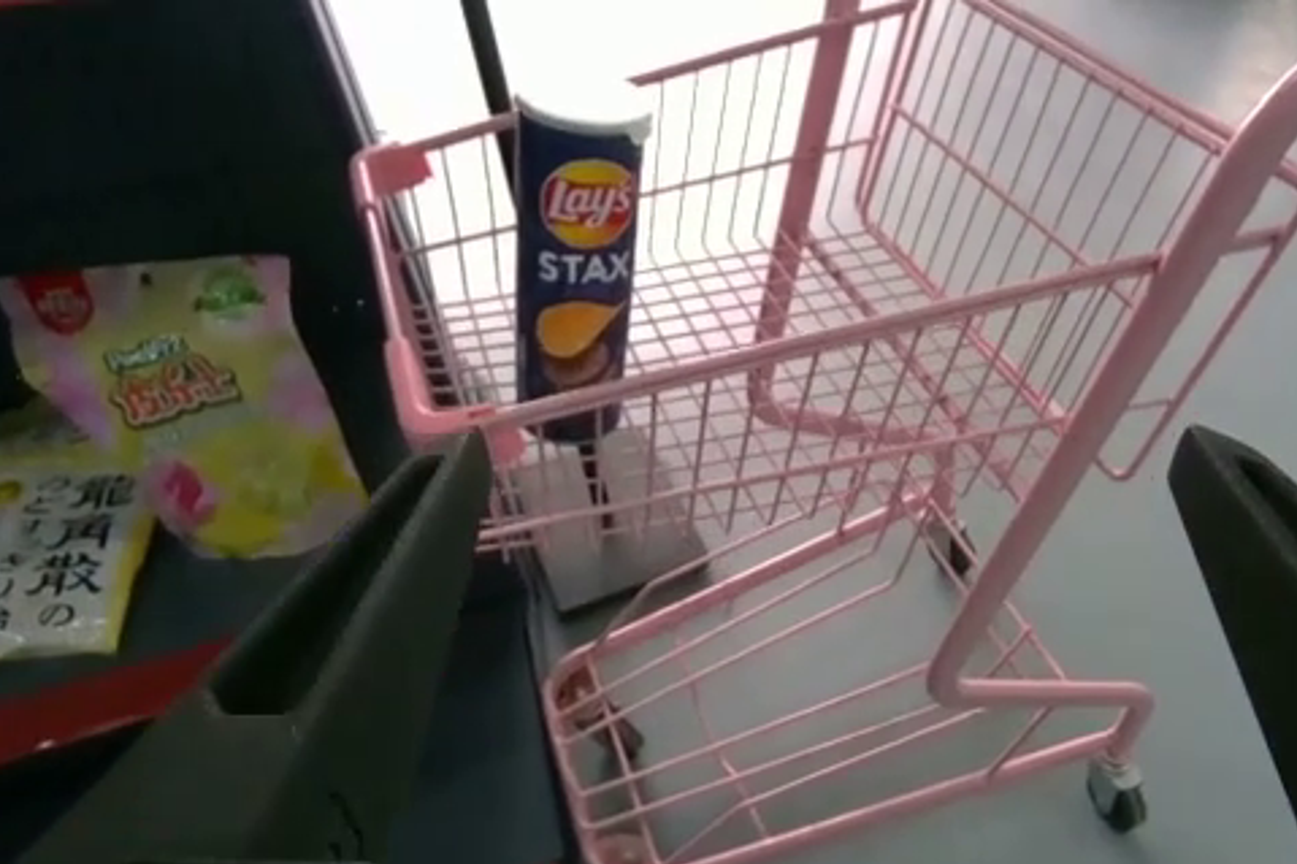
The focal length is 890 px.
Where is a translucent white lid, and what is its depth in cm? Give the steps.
Position in the image: (594, 106)
Edge pixels: (518, 91), (652, 116)
Size in the image = sqrt((652 - 518)^2 + (116 - 91)^2) = 136 px
Real size ≈ 6.4 cm
Depth = focal length * real size / size in the image = 890 * 6.4 / 136 = 41.9 cm
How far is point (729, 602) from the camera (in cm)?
124.1
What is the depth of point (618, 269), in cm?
48.7
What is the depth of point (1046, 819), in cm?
108.9
